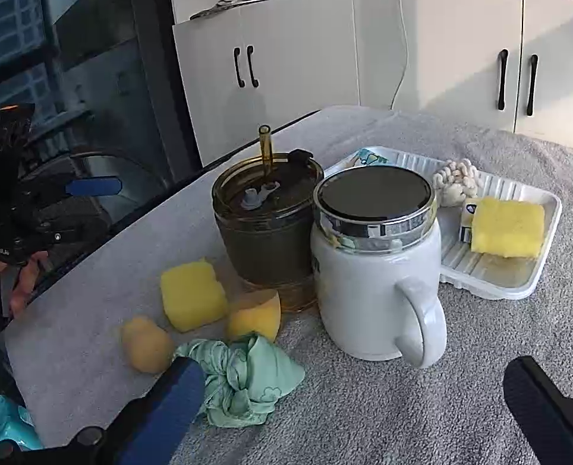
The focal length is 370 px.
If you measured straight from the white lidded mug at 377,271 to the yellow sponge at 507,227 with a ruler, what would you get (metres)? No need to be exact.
0.15 metres
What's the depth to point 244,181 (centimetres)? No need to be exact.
28 centimetres
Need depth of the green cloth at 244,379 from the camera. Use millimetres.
209 millimetres
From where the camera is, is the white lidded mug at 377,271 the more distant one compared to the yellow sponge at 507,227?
no
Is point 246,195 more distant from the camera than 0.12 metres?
yes
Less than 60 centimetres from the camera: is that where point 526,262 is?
yes
